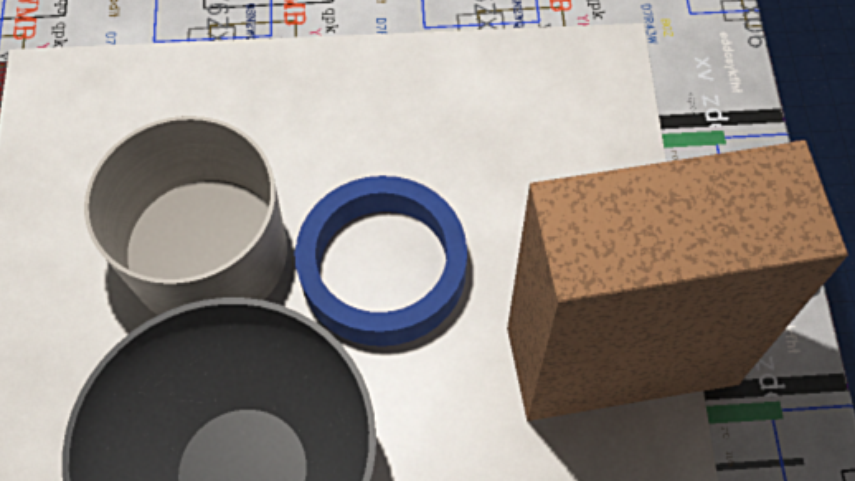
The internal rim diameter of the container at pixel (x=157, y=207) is 3.8 in.
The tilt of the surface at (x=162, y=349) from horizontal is 66°.
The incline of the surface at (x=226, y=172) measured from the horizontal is 87°.
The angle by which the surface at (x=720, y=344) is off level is 90°.
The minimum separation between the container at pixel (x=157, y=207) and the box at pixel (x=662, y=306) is 5.3 in.
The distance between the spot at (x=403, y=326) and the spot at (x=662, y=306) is 6.9 in.
